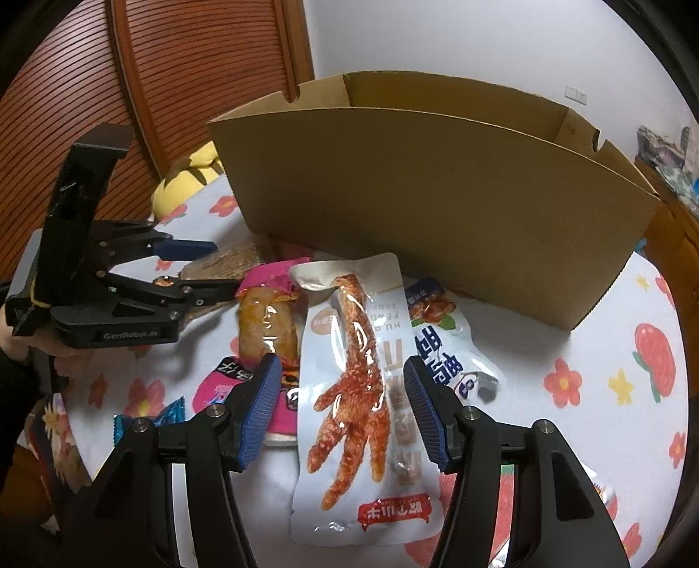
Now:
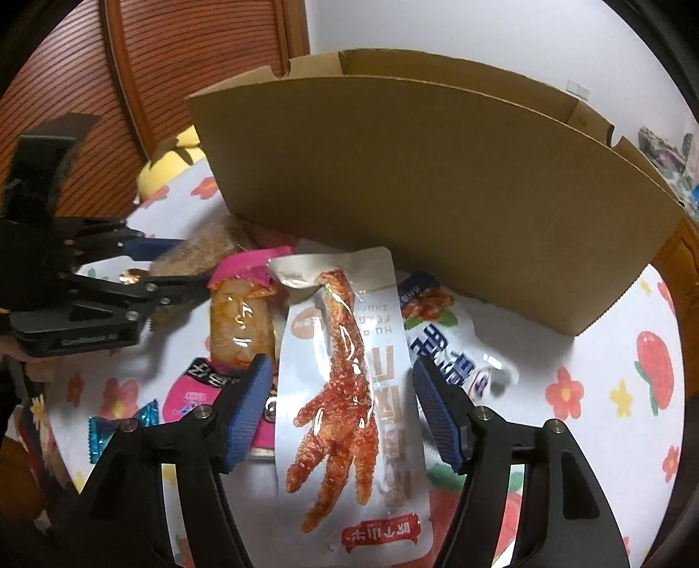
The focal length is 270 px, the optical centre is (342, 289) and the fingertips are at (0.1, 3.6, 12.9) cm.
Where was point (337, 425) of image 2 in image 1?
[353, 409]
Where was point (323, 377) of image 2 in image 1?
[340, 368]
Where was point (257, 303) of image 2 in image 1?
[281, 306]
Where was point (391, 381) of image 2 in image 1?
[400, 370]
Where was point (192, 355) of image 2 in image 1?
[221, 354]
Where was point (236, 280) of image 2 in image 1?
[261, 288]
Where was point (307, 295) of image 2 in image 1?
[324, 297]
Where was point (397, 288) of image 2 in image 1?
[404, 290]
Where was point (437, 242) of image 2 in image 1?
[440, 249]
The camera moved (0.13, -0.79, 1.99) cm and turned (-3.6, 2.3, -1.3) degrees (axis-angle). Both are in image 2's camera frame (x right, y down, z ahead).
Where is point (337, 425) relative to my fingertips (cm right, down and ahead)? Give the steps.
Match in image 1: (353, 409)
Lens distortion: too large to triangulate
Estimated depth ~ 10.5 cm
Right of the camera ~ -0.2 cm
Down from the camera ~ 5.9 cm
Offset = (right, down, depth) - fingertips = (-0.2, 5.9, 10.5) - (0.1, 3.6, 12.9) = (-0.3, 2.3, -2.4) cm
Would closing now pinch that exact spot? maybe
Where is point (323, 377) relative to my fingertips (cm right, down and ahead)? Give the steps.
Match in image 1: (340, 368)
Lens distortion: small
With the camera's turn undone = (340, 368) rotated by (3.6, -2.3, 1.3) degrees = (328, 350)
Parallax in y = 350 - 377 = -27 px
Pixels from centre = 350 - 289 = 61 px
Depth = (focal length * move down - pixels from centre * move ahead) / parallax = (270 * (-0.79) - 61 * 1.99) / (-27) = (-213.3 - 121.39) / (-27) = -334.69 / (-27) = 12.4 cm
Right of the camera ~ -0.9 cm
Down from the camera ~ 4.2 cm
Offset = (right, down, depth) - fingertips = (-0.9, 4.2, 12.4) - (0.1, 3.6, 12.9) = (-1.0, 0.6, -0.5) cm
Would closing now pinch that exact spot? yes
